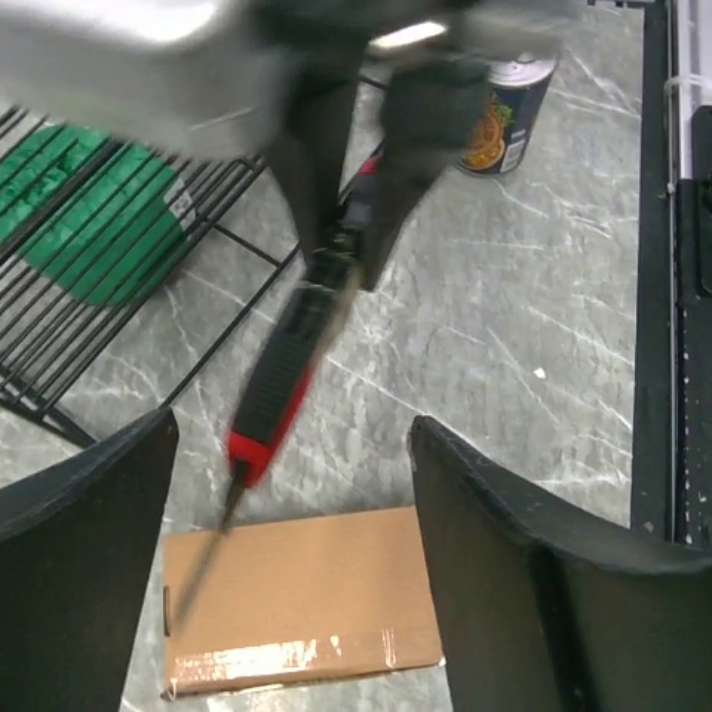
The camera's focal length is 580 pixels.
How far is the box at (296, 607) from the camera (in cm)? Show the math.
Physical span ≈ 9.5 cm
Edge pixels: (286, 522), (305, 681)
Span in pixels = √((305 - 286)² + (681 - 522)²) = 160 px
Depth = focal length · physical span / span in pixels = 580 · 9.5 / 160 = 34.4 cm
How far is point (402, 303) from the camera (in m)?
0.494
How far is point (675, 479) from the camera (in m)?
0.427
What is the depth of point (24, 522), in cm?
7.9
